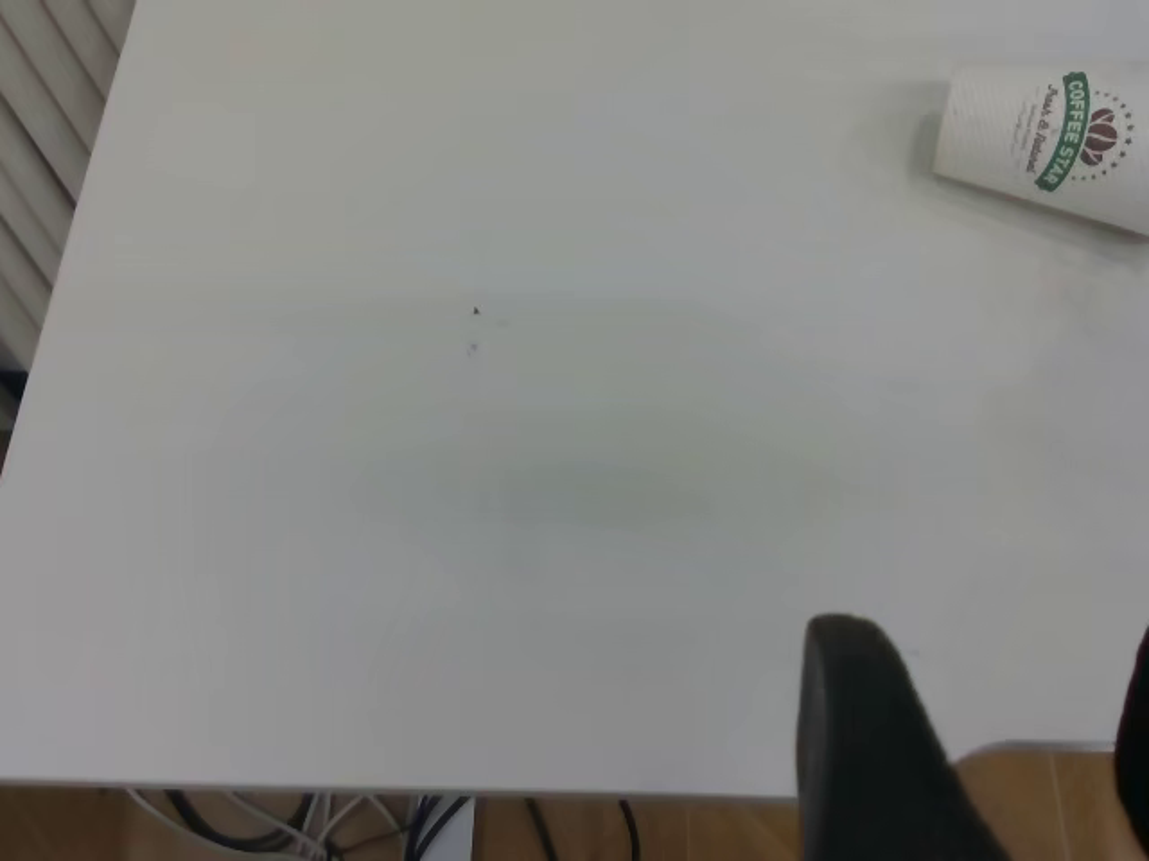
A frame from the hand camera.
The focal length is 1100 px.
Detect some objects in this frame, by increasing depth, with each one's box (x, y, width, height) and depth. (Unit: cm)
1. white paper coffee cup: [934, 65, 215, 170]; 52.0 cm
2. white radiator: [0, 0, 135, 370]; 76.0 cm
3. black cable: [404, 796, 36, 65]; 120.1 cm

